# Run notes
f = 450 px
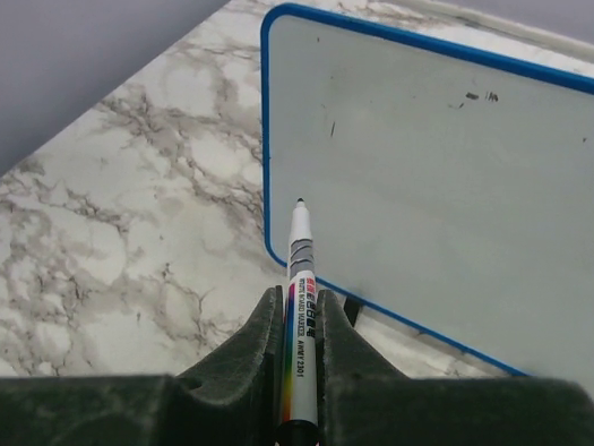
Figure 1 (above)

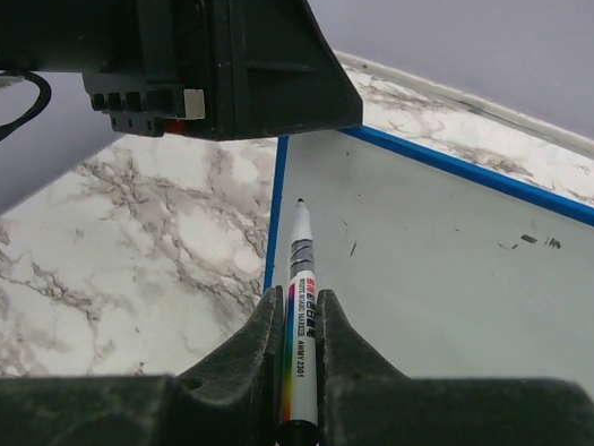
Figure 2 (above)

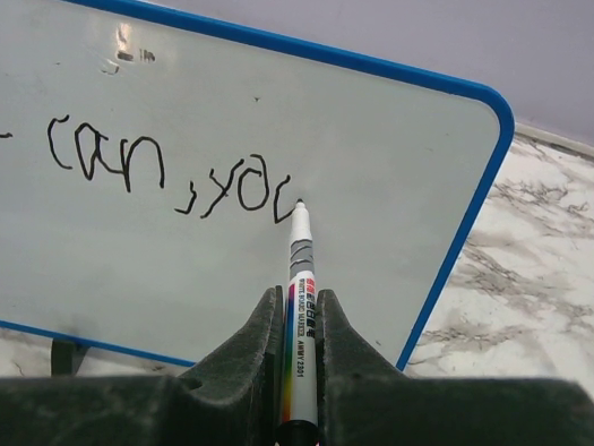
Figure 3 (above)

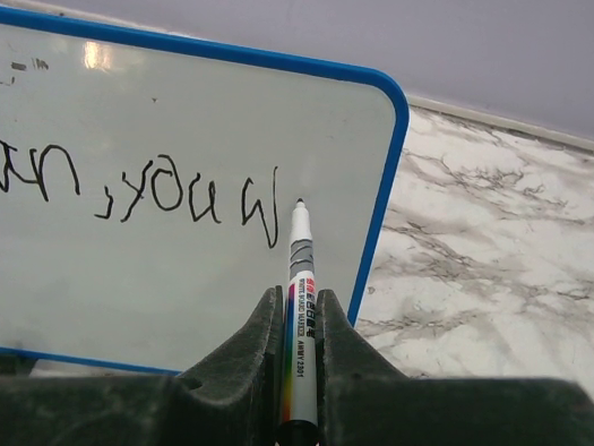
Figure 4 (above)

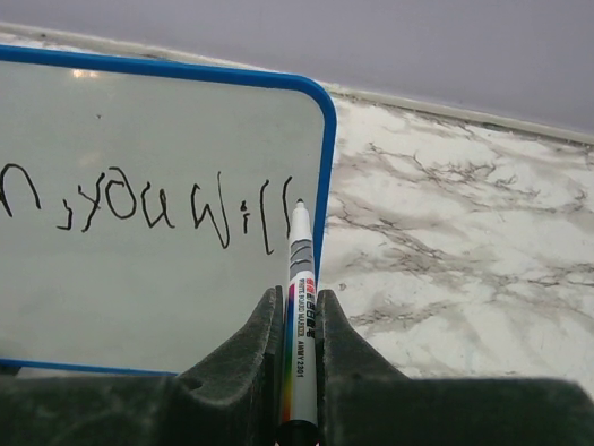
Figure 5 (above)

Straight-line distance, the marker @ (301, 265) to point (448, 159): 0.400 m.
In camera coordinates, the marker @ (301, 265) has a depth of 0.163 m.
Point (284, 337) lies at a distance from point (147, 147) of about 0.143 m.
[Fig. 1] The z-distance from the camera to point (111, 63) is 0.616 m.
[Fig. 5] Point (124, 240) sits 0.251 m from the camera.
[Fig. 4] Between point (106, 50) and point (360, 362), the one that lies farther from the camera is point (106, 50).
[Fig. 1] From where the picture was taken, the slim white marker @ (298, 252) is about 0.171 m away.
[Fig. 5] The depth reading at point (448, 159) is 0.511 m.
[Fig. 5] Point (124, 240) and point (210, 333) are 0.081 m apart.
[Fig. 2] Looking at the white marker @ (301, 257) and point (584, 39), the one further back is point (584, 39).
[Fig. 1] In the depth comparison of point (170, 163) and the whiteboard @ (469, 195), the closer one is the whiteboard @ (469, 195).
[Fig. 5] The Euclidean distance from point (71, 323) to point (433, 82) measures 0.504 m.
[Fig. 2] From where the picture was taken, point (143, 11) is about 0.134 m away.
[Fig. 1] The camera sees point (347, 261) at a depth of 0.345 m.
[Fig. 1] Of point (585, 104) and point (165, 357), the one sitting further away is point (165, 357).
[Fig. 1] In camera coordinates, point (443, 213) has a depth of 0.274 m.
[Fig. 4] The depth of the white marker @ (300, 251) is 0.170 m.
